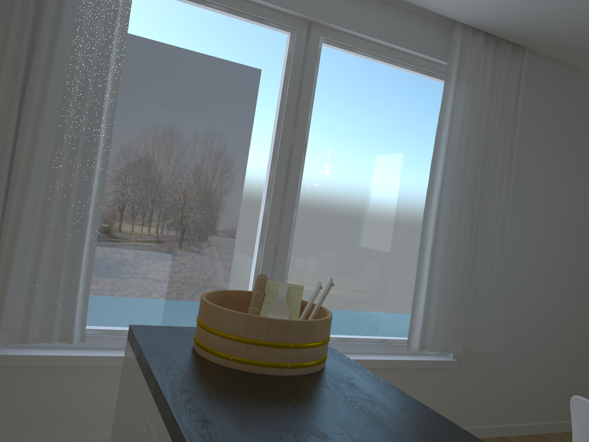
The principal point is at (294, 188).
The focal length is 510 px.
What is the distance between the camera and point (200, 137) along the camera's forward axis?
8.99 ft

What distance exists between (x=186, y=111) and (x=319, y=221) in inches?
39.6

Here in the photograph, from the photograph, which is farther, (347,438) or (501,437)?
(501,437)

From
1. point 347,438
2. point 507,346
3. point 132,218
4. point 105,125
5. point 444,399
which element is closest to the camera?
point 347,438

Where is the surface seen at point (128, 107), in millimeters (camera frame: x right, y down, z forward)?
(-841, -413, 2579)

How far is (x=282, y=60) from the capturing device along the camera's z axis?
9.62 ft

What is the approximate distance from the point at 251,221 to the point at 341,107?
892 mm

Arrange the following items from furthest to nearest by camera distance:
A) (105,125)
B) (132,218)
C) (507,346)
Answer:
(507,346)
(132,218)
(105,125)

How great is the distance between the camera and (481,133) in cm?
336

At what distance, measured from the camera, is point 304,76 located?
9.70 feet

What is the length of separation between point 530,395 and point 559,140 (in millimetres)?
1888

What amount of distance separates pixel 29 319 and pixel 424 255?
7.30ft

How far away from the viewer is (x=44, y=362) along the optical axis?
7.59 feet

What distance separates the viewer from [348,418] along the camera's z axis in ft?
3.46

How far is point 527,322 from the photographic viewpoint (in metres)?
3.69

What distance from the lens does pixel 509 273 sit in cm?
361

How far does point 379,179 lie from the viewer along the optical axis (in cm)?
323

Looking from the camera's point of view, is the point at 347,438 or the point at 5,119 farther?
the point at 5,119

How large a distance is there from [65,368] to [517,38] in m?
3.29

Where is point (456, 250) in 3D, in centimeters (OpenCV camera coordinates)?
(105, 40, 328)

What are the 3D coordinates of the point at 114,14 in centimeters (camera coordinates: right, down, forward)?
(-85, -82, 239)

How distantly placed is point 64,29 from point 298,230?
5.25 ft

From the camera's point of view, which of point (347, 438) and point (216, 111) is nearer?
point (347, 438)
